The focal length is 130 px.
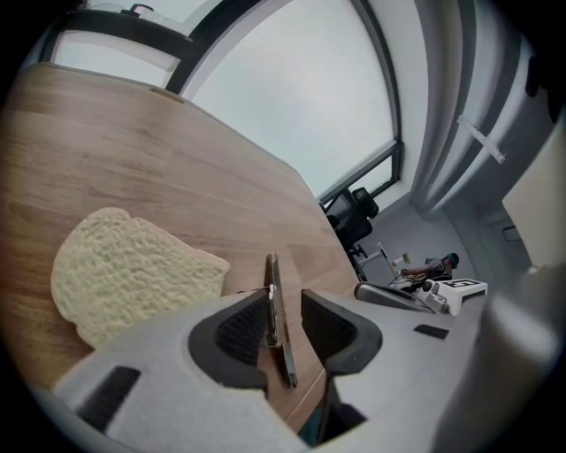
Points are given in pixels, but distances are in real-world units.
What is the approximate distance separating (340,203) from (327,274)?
122.3 centimetres

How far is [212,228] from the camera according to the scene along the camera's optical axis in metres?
0.153

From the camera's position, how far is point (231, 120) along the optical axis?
64.9 centimetres

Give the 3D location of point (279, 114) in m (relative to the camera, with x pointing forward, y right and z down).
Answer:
(0.709, -0.029, -0.709)

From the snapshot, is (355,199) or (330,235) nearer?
(330,235)

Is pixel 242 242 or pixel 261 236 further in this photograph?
pixel 261 236

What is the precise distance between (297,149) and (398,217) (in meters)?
2.886

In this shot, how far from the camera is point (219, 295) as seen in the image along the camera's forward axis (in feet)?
0.332

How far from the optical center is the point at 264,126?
29.77 inches

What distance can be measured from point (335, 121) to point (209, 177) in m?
1.112

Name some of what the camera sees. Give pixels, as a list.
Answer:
- thin metal strip [271, 282]

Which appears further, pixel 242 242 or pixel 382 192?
pixel 382 192

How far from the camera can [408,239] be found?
228.6 cm

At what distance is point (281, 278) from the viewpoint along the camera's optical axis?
0.628ft

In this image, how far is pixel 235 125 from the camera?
2.237ft

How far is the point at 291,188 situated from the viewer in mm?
463

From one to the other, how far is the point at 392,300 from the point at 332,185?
64.33 inches

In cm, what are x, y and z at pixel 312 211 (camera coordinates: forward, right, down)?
(49.9, 11.0, -5.5)
